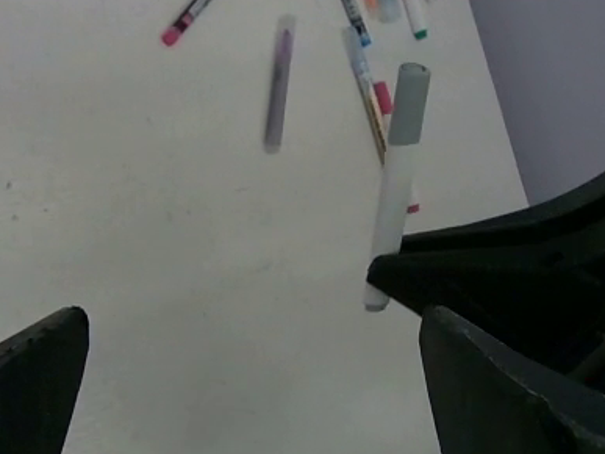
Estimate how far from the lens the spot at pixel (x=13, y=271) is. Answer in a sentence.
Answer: The distance between the camera and the spot at pixel (x=13, y=271) comes out to 13.0 inches.
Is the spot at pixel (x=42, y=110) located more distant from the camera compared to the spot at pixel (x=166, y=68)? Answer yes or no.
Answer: No.
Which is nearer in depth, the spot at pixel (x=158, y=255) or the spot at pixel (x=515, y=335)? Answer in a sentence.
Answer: In the comparison between the spot at pixel (x=158, y=255) and the spot at pixel (x=515, y=335), the closer to the camera is the spot at pixel (x=515, y=335).
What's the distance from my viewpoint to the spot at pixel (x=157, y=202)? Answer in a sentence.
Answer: Relative to the camera, the spot at pixel (x=157, y=202) sits at a depth of 15.5 inches.
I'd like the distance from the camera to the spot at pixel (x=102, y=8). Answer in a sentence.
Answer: The camera is separated from the spot at pixel (x=102, y=8) by 15.4 inches.
